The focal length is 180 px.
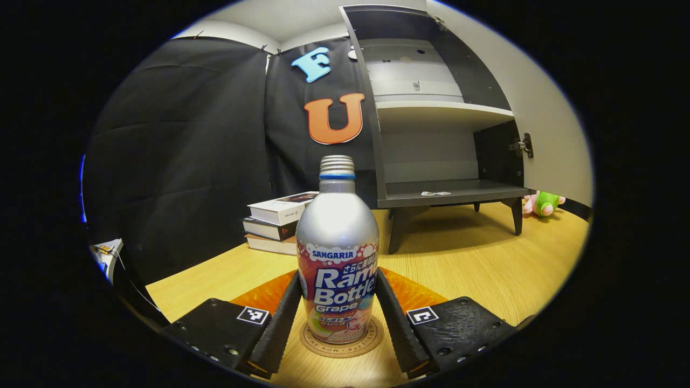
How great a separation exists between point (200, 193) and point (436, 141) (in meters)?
0.92

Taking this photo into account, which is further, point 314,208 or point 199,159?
point 199,159

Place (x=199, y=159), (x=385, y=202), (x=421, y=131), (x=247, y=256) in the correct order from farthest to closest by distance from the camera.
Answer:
1. (x=199, y=159)
2. (x=421, y=131)
3. (x=247, y=256)
4. (x=385, y=202)

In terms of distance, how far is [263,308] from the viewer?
0.247ft

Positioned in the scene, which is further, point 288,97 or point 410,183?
point 288,97

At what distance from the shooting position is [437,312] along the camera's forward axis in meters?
0.06

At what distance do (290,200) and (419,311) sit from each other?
17.22 inches

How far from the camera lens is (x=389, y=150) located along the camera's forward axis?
1.648ft

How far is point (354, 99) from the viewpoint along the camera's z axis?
2.217 feet

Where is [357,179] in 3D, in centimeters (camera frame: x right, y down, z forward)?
(6.4, -6.9, 71.8)

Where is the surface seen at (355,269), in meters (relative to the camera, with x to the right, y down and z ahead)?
(0.008, 0.050, 0.093)

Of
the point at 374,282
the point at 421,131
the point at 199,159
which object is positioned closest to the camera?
the point at 374,282

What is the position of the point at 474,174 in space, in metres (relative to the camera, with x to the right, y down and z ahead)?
(0.433, -0.072, 0.440)

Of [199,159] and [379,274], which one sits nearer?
[379,274]

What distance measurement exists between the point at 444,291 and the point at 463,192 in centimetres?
20.5

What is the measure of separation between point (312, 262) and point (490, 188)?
0.38 meters

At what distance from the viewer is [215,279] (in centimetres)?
23.6

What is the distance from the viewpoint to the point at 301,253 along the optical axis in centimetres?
9.9

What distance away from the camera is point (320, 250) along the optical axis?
3.60 inches

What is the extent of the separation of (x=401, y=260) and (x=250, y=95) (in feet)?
3.42

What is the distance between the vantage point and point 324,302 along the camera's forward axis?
9.4cm

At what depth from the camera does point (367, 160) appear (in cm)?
68.5

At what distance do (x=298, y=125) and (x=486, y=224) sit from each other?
0.89 meters
